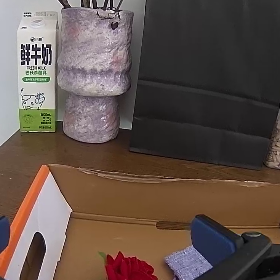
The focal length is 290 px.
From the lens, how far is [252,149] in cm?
49.2

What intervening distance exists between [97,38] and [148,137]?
0.189 m

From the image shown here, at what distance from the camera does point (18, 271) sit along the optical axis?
7.32 inches

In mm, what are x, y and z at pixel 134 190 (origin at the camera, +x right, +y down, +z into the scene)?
(-6, 57, 320)

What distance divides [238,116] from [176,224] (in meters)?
0.235

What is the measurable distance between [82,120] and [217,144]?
0.811ft

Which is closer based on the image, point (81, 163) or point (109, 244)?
point (109, 244)

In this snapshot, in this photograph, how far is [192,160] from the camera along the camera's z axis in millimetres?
513

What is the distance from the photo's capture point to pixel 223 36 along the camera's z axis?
1.410ft

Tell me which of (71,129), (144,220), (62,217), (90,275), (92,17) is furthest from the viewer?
(71,129)

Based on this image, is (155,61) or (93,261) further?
(155,61)

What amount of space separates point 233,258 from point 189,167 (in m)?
0.414

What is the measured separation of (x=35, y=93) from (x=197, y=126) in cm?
30.2

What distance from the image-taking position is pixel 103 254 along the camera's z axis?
0.930 feet

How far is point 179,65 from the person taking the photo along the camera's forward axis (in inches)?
17.92

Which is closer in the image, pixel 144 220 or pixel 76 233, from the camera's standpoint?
pixel 76 233

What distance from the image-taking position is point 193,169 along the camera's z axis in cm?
48.9

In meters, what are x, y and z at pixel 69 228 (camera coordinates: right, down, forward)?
(-0.079, 0.102, 0.310)

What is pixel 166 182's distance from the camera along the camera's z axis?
318 millimetres

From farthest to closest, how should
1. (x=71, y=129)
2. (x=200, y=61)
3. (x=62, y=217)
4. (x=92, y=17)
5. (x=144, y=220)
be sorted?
(x=71, y=129), (x=200, y=61), (x=92, y=17), (x=144, y=220), (x=62, y=217)

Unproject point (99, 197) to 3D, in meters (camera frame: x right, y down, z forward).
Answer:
(-0.046, 0.066, 0.322)

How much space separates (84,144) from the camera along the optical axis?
515mm

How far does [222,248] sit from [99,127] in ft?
1.399
